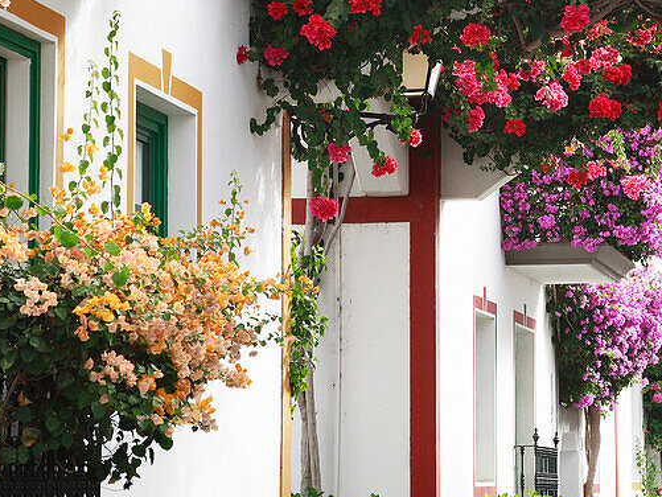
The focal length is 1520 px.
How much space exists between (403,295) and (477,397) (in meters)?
2.54

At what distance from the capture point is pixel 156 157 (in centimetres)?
762

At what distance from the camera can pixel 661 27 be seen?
8615 millimetres

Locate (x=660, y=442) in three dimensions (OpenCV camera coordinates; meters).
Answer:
(5.14, 3.04, 23.50)

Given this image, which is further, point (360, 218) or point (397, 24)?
point (360, 218)

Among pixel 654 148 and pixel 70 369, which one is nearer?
pixel 70 369

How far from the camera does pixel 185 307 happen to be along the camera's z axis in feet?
17.2

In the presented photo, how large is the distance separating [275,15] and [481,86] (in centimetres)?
130

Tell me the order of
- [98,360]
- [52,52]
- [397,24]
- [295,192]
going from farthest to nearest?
[295,192] > [397,24] > [52,52] > [98,360]

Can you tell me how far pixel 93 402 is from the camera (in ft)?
17.0

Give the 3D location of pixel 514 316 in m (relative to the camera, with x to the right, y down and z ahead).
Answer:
(1.83, 0.68, 15.07)

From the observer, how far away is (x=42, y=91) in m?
6.33

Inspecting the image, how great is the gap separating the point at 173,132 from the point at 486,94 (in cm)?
202

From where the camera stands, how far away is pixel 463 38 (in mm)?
7840

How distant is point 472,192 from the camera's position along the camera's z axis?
38.5ft

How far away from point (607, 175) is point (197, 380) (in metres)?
8.98

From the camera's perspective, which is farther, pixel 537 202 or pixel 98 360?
pixel 537 202

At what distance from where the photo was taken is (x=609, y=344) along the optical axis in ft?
56.6

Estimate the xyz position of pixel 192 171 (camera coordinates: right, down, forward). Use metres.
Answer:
(-0.69, -0.39, 7.66)

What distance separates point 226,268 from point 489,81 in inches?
131

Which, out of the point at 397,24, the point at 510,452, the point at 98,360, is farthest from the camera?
the point at 510,452

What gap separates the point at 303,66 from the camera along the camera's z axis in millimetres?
8508

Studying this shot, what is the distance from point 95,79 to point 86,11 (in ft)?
0.98
